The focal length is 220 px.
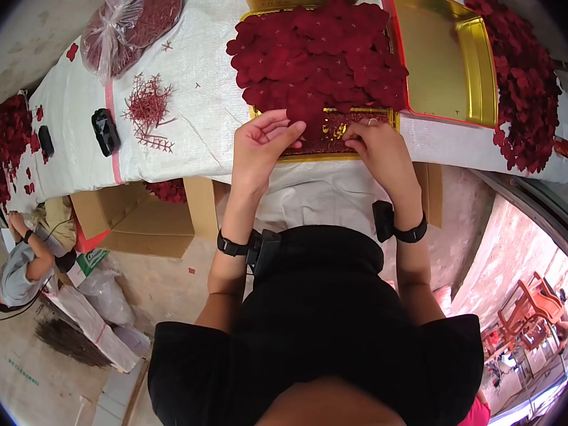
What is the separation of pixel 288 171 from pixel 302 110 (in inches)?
5.73

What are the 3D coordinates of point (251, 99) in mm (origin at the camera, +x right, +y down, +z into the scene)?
(-46, -163, 280)

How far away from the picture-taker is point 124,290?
55.08 inches

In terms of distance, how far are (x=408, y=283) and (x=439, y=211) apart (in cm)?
48.0

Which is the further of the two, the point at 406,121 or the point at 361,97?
the point at 406,121

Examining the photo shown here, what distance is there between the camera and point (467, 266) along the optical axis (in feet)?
3.839

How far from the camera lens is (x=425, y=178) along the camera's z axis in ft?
2.174

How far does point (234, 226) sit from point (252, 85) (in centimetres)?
20.1

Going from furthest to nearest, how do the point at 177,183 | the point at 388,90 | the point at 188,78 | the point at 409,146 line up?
the point at 177,183, the point at 409,146, the point at 188,78, the point at 388,90

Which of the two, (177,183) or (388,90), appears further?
(177,183)

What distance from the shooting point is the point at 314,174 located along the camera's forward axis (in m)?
0.381

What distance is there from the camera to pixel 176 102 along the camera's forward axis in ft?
1.083

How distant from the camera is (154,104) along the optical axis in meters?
0.323

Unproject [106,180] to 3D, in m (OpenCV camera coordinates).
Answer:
(-0.429, -0.081, 0.397)

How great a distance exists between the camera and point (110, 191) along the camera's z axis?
80.5 centimetres

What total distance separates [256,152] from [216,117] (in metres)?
0.157

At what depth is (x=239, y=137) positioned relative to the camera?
0.260 meters

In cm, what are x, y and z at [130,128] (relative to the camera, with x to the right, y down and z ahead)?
(-31.4, -17.6, 34.5)

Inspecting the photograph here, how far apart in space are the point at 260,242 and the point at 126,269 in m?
1.732

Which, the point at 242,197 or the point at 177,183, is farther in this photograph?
the point at 177,183

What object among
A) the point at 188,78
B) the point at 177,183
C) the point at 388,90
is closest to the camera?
the point at 388,90

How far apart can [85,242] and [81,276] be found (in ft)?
1.823

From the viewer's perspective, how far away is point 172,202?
0.940 metres
